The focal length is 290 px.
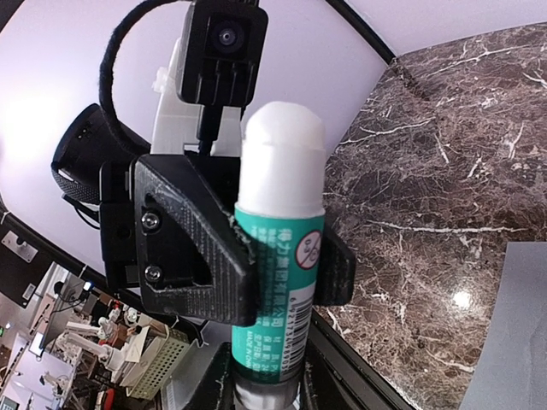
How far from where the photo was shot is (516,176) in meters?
0.287

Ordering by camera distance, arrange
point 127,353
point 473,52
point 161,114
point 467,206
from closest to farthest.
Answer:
point 161,114 < point 467,206 < point 473,52 < point 127,353

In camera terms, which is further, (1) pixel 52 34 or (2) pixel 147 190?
(1) pixel 52 34

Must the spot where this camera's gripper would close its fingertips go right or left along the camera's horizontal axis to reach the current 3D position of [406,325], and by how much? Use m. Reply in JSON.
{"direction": "right", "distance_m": 0.178}

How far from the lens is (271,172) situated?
65 millimetres

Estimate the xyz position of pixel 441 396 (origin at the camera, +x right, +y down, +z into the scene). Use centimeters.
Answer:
(18.8, 20.4, 22.7)

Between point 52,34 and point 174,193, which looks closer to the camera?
point 174,193

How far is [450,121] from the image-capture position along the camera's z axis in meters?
0.443

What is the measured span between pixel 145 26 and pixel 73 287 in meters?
0.764

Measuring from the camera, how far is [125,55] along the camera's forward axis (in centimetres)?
57.3

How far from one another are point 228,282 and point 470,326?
321mm

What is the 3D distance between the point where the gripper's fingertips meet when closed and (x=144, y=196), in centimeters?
7.2

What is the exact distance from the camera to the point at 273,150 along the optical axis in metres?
0.064

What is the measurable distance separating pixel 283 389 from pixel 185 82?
0.388 feet

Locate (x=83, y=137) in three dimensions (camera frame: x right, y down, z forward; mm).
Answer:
(-122, -45, 166)

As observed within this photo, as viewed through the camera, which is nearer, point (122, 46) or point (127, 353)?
point (122, 46)

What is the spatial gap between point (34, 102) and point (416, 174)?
2.739 ft

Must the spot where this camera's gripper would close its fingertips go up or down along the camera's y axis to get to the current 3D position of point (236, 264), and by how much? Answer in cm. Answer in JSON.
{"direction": "up", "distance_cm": 3.9}

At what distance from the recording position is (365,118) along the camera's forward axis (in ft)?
2.313

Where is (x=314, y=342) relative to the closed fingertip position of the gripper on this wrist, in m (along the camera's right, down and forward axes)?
(0.077, 0.166, 0.336)

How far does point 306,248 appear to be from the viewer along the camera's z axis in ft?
0.224

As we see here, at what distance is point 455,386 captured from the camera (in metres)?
0.223

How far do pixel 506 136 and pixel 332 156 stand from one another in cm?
44.7

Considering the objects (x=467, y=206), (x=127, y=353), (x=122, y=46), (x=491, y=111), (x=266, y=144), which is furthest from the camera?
(x=127, y=353)

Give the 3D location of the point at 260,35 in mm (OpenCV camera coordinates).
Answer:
(-2, -77, 118)

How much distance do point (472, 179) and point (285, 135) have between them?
411mm

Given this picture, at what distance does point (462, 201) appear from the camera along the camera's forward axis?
0.349 meters
